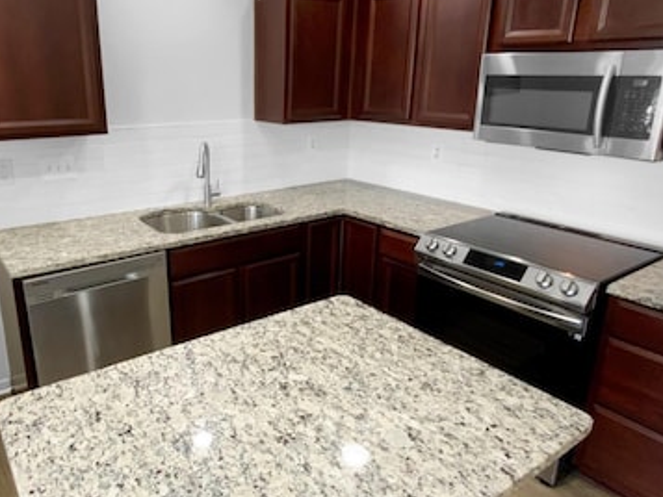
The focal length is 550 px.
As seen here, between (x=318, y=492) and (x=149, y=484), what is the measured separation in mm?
328

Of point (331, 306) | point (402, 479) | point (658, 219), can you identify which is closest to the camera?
point (402, 479)

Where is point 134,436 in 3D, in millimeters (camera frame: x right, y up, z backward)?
(-438, -418, -1150)

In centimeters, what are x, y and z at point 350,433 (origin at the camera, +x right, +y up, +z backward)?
(3, -41, -122)

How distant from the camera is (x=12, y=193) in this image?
258 cm

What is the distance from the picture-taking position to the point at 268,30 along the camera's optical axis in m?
3.28

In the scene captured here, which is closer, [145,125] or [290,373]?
[290,373]

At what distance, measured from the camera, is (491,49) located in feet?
9.33

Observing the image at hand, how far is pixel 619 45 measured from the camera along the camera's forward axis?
2.44 m

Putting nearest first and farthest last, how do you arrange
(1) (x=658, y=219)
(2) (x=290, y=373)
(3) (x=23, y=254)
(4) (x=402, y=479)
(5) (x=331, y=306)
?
(4) (x=402, y=479)
(2) (x=290, y=373)
(5) (x=331, y=306)
(3) (x=23, y=254)
(1) (x=658, y=219)

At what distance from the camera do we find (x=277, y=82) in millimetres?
3274

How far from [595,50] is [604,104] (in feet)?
0.80

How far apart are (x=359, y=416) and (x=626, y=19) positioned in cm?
202

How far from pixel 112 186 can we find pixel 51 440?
2073 millimetres

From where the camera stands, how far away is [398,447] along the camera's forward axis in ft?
3.90

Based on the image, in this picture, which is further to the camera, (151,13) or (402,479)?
(151,13)

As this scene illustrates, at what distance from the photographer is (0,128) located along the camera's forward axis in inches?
88.7

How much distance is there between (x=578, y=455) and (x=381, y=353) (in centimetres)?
143

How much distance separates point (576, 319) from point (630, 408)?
42 cm

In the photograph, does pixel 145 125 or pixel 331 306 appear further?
pixel 145 125

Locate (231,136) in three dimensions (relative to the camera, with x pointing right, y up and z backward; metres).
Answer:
(-0.64, 0.70, -3.41)

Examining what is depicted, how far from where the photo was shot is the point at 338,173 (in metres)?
4.09

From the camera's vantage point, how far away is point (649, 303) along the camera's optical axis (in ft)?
7.22
